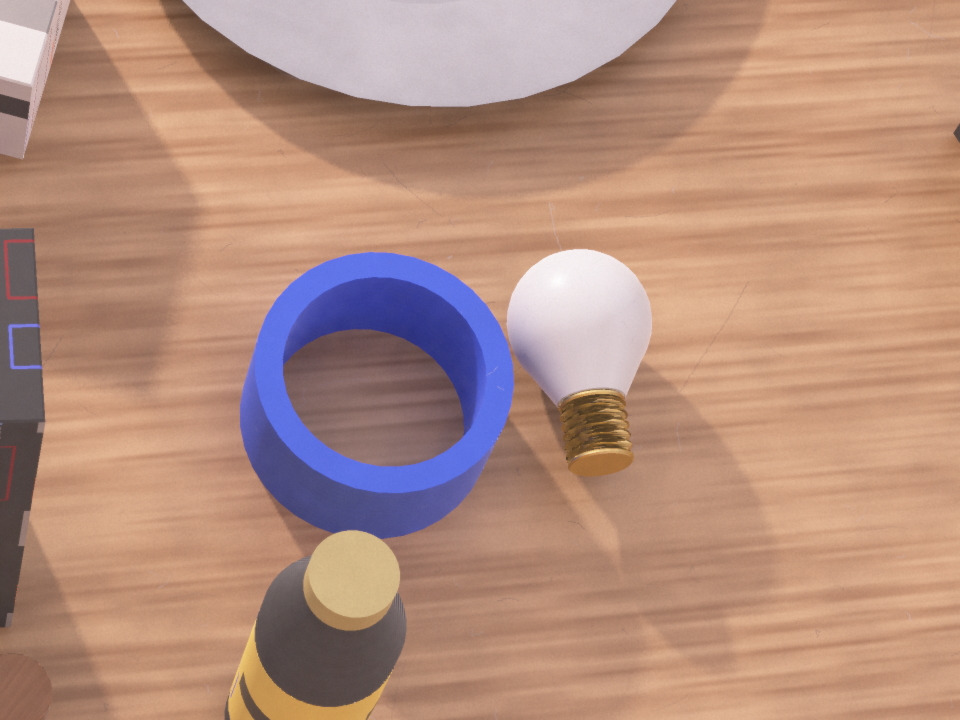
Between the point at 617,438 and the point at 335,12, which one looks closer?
the point at 617,438

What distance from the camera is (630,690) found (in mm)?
1281

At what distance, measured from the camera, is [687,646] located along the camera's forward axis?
1.29 metres

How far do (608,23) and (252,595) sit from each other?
0.28 meters

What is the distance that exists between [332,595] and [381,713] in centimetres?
16.3

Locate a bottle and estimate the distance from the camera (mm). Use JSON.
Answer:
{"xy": [324, 636], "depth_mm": 1125}

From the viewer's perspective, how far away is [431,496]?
1.26 meters

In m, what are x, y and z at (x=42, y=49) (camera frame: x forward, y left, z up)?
(1.275, 0.163, 0.115)

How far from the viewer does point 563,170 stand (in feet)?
4.47

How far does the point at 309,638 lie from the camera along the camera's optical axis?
112.8 cm

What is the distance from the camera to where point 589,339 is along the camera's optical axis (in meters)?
1.28

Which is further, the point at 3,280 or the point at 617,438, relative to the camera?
the point at 617,438

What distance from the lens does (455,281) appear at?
1.28 meters

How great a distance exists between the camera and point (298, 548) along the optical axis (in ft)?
4.20

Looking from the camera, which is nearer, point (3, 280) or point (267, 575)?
point (3, 280)

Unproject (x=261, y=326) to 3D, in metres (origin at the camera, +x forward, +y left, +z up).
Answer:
(1.313, 0.084, 0.013)

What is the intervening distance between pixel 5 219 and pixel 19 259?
226 mm

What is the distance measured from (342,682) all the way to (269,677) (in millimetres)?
31
